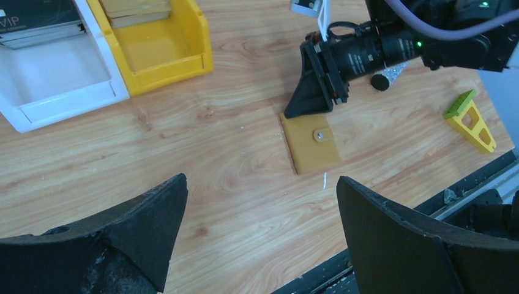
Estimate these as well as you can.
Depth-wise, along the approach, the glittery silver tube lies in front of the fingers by 13 inches.
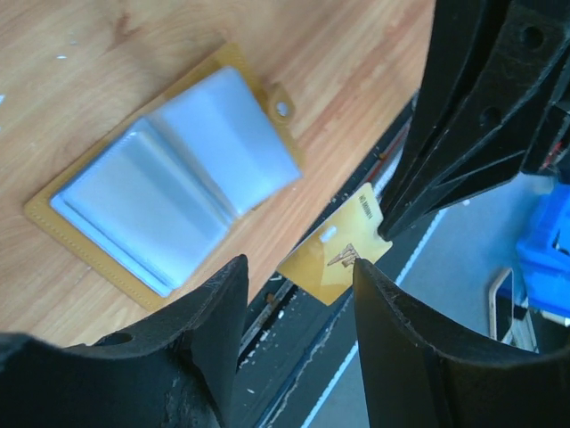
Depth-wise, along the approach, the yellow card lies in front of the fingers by 1 inch.
